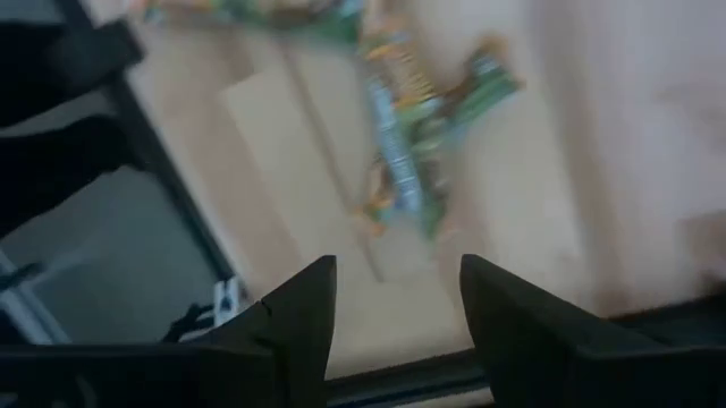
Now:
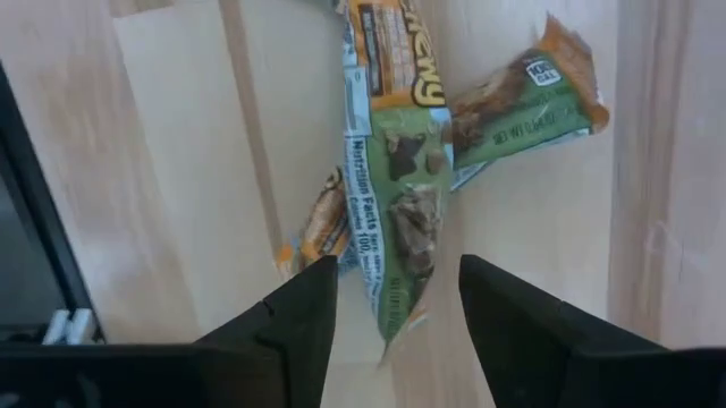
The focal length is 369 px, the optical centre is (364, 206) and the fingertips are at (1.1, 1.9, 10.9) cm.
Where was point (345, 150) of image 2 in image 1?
[381, 136]
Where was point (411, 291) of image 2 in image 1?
[438, 207]
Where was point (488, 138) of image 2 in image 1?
[461, 110]
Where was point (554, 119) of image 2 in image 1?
[493, 92]
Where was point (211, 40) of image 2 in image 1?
[286, 91]
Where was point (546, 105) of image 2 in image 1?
[487, 85]
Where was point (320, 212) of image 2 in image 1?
[375, 174]
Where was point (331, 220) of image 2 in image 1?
[382, 177]
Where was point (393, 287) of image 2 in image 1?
[427, 206]
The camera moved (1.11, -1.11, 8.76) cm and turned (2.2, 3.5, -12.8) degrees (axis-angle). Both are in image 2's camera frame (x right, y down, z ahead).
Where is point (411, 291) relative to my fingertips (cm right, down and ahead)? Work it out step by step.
Same point in image 1: (438, 207)
Lens distortion: small
With the camera's turn undone = (438, 207) rotated by (-2.2, -3.5, 12.8) degrees = (411, 235)
Shift in y = 235 - 291 = -56 px
Pixels from centre = 235 - 206 = 29 px
Depth = (focal length · move down - pixels from centre · move ahead) / shift = (369 · (-1.11) - 29 · 8.76) / (-56) = (-409.59 - 254.04) / (-56) = -663.63 / (-56) = 11.9 cm
Right of the camera = (x - centre x) · depth / focal length = (411 - 364) · 11.9 / 369 = 1.5 cm
Down from the camera = (y - centre y) · depth / focal length = (291 - 206) · 11.9 / 369 = 2.7 cm
Offset = (right, down, depth) - fingertips = (1.5, 2.7, 11.9) - (1.1, 1.9, 10.9) = (0.4, 0.8, 1.0) cm
Between the fingers? maybe
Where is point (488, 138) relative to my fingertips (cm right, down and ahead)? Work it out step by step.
Same point in image 1: (461, 110)
Lens distortion: small
With the camera's turn undone = (461, 110) rotated by (-2.2, -3.5, 12.8) degrees = (454, 147)
Shift in x = 454 - 488 = -34 px
Pixels from centre = 454 - 364 = 90 px
Depth = (focal length · move right - pixels from centre · move ahead) / shift = (369 · 1.11 - 90 · 8.76) / (-34) = (409.59 - 788.4) / (-34) = -378.81 / (-34) = 11.1 cm
Right of the camera = (x - centre x) · depth / focal length = (488 - 364) · 11.1 / 369 = 3.7 cm
Down from the camera = (y - centre y) · depth / focal length = (138 - 206) · 11.1 / 369 = -2.0 cm
Offset = (right, down, depth) - fingertips = (3.7, -2.0, 11.1) - (1.1, 1.9, 10.9) = (2.6, -3.9, 0.2) cm
Between the fingers? no
